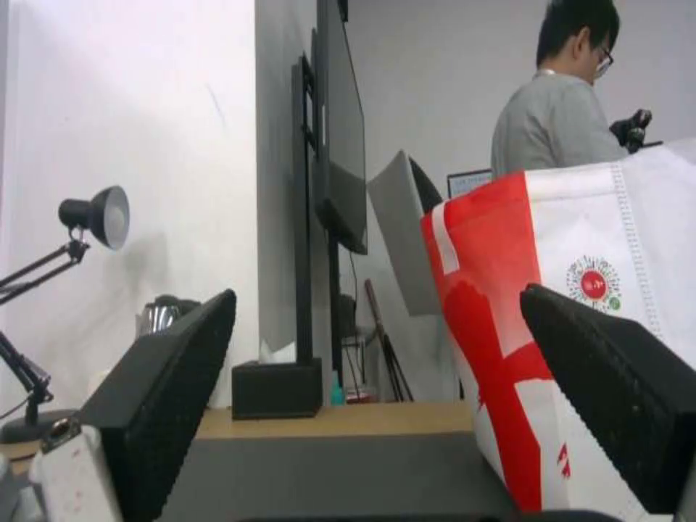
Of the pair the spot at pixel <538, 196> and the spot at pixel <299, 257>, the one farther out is the spot at pixel <299, 257>.
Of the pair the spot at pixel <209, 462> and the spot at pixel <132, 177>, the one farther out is the spot at pixel <132, 177>.
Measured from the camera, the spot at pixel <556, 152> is 39.8 in away.
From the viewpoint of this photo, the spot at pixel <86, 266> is 42.1 in away.
